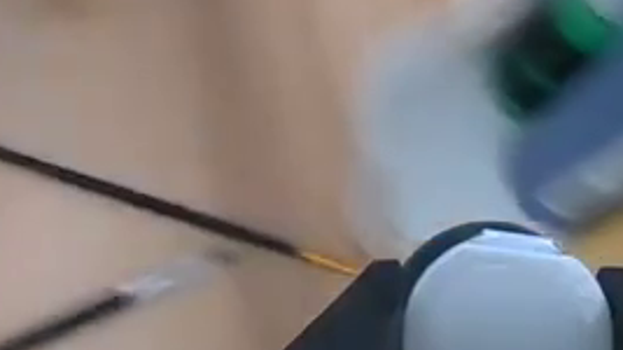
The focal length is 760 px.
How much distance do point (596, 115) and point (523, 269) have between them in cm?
16.6

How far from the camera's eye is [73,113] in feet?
0.957

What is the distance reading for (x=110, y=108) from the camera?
29.5 cm

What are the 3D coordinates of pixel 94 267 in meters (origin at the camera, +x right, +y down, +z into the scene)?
(-0.073, 0.032, 0.276)

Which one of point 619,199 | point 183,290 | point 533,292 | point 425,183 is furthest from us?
point 425,183

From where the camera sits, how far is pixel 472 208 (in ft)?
1.002

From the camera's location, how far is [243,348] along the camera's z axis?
0.275 metres

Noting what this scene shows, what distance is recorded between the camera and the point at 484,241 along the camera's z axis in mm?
95

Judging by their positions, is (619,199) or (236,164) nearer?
(619,199)

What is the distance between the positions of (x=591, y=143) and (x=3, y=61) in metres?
0.209

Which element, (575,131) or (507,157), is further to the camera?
(507,157)

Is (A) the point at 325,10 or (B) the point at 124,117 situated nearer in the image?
(B) the point at 124,117

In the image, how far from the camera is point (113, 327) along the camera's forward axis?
0.885 feet

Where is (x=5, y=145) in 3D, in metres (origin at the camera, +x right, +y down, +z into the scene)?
(-0.103, -0.009, 0.284)

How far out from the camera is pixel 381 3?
33.2cm

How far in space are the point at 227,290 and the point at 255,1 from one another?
0.392ft

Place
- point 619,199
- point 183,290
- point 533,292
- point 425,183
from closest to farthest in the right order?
point 533,292 < point 619,199 < point 183,290 < point 425,183

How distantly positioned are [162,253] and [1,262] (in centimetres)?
5.1

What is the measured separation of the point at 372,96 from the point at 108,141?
103 mm

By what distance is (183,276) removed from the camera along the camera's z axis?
0.279 m

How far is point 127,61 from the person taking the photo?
0.990 feet

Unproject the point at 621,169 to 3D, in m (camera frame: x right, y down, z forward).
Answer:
(0.102, -0.002, 0.236)

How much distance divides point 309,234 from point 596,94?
118 mm
